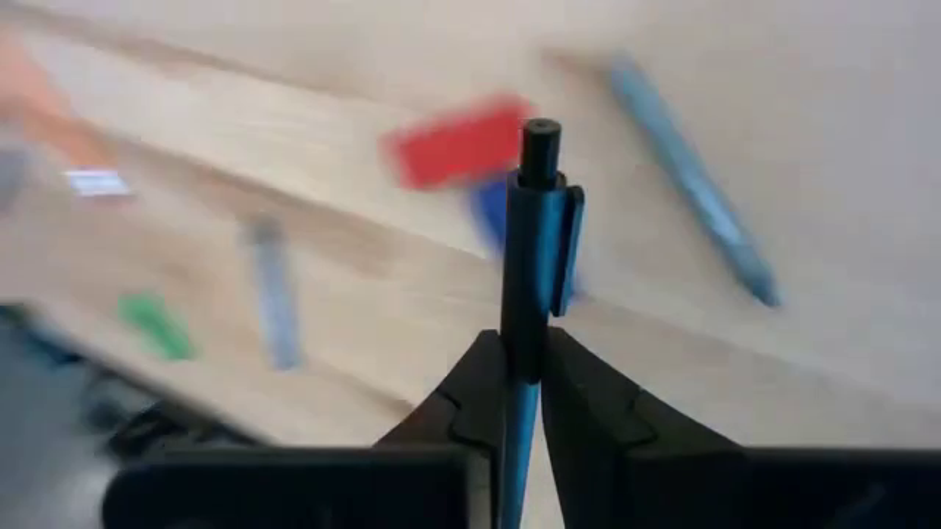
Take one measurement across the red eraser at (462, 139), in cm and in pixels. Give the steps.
Physical size ≈ 2.4 cm
Edges: (453, 114), (477, 180)
Size in the image = √((477 − 453)² + (180 − 114)²) = 70 px
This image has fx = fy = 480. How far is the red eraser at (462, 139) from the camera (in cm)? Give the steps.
Distance = focal length × physical size / size in the image = 480 × 2.4 / 70 = 16.5 cm
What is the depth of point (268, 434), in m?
0.324
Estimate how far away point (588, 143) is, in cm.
15.2
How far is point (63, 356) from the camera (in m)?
0.399
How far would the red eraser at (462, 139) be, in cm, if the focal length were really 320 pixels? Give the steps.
Distance = focal length × physical size / size in the image = 320 × 2.4 / 70 = 11.0 cm
